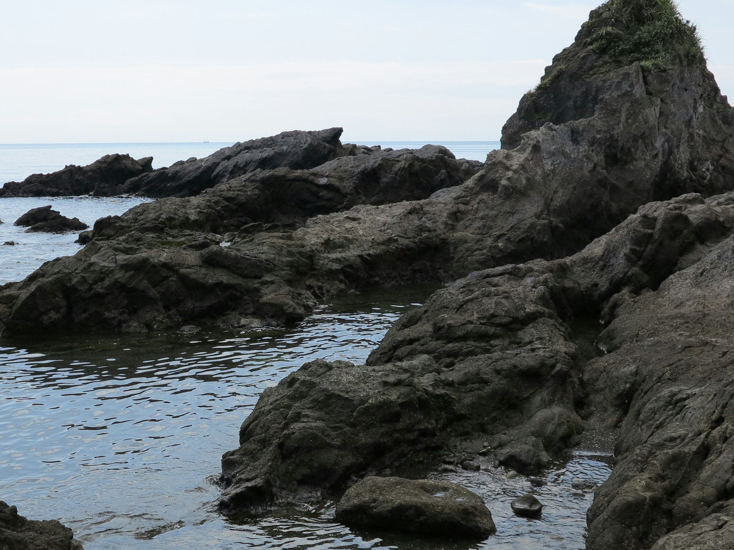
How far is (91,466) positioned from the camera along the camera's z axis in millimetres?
15109

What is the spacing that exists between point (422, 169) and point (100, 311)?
24.9m

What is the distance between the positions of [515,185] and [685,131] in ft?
22.4

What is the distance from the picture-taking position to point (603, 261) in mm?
25695

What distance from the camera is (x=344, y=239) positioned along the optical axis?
35.5m

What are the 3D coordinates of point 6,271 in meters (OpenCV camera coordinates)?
(-15.80, -0.19, 40.93)

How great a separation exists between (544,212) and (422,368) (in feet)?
62.0

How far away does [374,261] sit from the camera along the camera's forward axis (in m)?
35.2

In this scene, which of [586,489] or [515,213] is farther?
[515,213]

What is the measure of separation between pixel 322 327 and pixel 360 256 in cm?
781

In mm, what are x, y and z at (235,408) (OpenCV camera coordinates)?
(-2575, 2612, 18497)

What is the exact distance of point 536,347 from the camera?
58.1 ft

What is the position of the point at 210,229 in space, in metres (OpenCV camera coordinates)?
(-6.83, -1.97, 41.40)

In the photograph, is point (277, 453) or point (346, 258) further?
point (346, 258)

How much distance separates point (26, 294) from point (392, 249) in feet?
46.0

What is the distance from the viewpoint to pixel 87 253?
94.4ft

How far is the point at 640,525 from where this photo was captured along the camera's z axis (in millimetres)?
10708

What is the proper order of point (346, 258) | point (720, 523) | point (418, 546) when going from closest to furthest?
point (720, 523) → point (418, 546) → point (346, 258)

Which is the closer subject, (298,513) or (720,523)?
(720,523)

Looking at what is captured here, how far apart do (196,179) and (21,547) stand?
6651 cm

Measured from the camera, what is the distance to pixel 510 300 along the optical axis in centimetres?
1980

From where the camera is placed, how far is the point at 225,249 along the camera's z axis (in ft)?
98.1

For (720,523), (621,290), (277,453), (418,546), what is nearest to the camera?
(720,523)
